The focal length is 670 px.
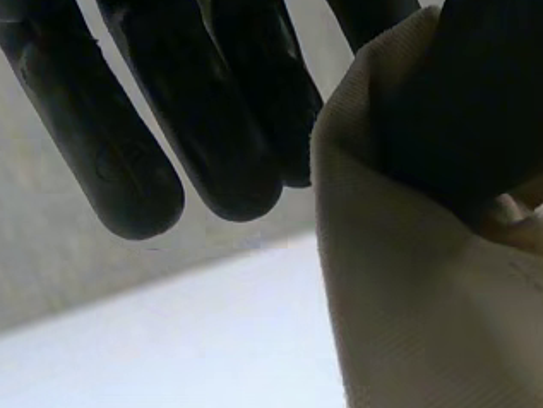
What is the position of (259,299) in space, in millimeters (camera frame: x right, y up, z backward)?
(-10, -84, -590)

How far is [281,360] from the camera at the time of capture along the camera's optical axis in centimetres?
47.2

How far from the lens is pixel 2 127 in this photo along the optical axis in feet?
2.116

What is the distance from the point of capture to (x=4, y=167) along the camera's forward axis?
65.2 centimetres

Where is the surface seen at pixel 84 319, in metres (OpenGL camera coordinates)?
(-0.180, -0.113, -0.661)

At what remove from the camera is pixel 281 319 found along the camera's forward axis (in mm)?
538

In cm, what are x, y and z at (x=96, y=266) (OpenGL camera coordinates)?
(-17.5, -6.4, -69.1)

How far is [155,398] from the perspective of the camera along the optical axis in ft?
1.539

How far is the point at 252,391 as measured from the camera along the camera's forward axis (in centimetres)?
44.1

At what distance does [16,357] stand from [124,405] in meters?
0.188

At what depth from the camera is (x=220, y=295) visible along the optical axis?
24.60 inches

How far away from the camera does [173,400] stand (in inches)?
18.09

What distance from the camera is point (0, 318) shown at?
679mm
